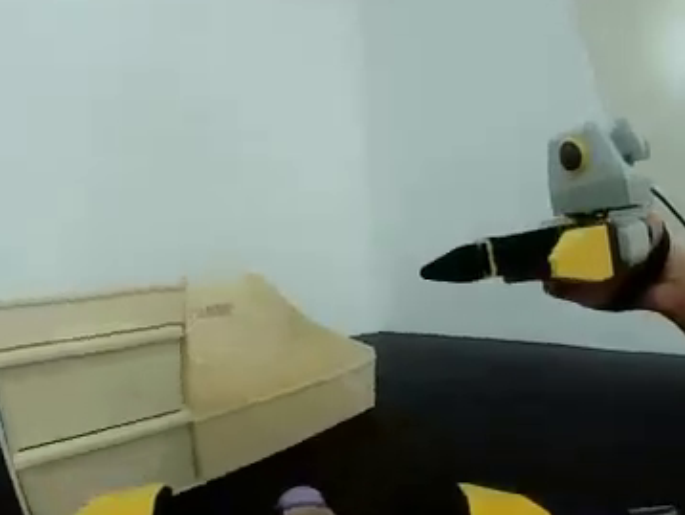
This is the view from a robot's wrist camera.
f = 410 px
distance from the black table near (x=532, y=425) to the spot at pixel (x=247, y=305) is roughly 36 cm
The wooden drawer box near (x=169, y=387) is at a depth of 23 cm.
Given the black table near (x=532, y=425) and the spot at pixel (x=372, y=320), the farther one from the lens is the spot at pixel (x=372, y=320).
